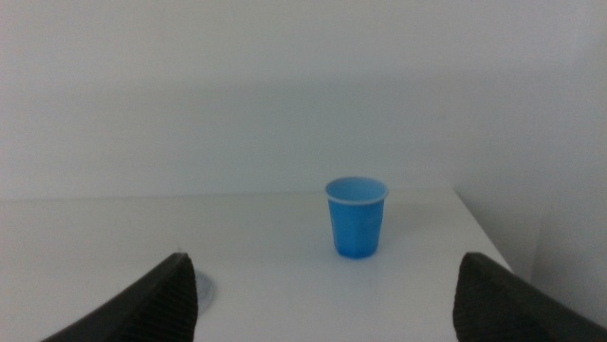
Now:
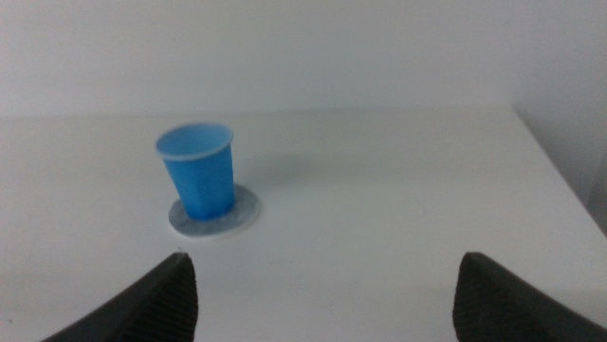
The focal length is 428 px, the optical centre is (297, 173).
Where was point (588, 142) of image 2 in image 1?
[523, 221]
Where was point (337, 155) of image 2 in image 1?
[292, 236]
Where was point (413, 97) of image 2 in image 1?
hidden
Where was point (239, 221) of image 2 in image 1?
hidden
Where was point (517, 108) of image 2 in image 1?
[457, 191]
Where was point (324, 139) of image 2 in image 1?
[281, 220]
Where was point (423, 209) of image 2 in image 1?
[372, 291]
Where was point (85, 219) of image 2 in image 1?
[35, 308]
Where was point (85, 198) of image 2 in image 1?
[36, 285]
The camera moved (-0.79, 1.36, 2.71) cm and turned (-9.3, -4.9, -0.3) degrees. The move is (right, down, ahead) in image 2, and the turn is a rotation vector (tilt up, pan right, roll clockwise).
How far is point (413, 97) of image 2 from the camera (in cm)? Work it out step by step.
Same point in image 1: hidden, so can't triangulate
Depth by eye ≈ 60.9 cm
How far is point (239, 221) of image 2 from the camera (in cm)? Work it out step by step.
Same point in image 1: hidden, so can't triangulate
Depth by eye ≈ 41.0 cm
